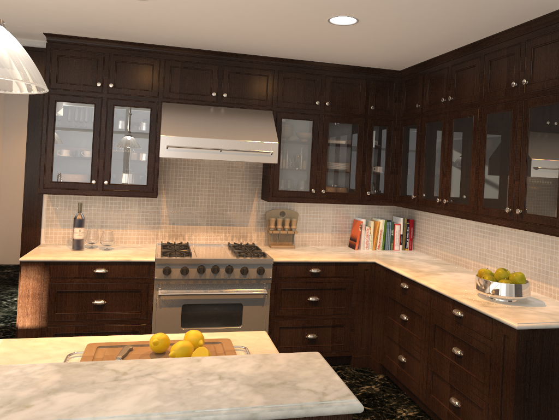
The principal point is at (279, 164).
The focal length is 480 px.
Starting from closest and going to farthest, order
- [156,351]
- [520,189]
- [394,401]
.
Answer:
[156,351], [520,189], [394,401]

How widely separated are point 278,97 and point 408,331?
7.03 feet

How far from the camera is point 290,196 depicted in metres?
4.24

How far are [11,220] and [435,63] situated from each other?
6.41 metres

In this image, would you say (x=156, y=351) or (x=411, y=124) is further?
(x=411, y=124)

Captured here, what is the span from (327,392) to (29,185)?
142 inches

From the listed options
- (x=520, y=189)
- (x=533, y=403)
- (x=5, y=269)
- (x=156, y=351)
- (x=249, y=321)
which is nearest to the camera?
(x=156, y=351)

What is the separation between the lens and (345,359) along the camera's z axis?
4097 millimetres

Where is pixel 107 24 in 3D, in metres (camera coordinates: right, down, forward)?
(-1.22, -0.99, 3.42)

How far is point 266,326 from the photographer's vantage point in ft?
12.7

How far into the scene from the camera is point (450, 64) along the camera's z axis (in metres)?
3.71

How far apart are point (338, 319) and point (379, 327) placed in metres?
0.33

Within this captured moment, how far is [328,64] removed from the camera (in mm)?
4297

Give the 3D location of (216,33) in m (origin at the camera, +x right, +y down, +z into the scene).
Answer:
(-0.46, -0.95, 3.52)

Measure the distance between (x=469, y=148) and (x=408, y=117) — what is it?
948 millimetres

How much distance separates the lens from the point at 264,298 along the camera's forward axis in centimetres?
385

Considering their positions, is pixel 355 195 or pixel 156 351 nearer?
pixel 156 351

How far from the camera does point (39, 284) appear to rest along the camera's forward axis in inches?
137

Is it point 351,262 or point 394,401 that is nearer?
point 394,401

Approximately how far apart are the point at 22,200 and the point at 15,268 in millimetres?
994

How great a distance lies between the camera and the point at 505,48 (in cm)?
311

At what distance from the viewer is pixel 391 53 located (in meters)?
3.83

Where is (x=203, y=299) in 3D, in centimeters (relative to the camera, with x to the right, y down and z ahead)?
(-59, 105, 374)
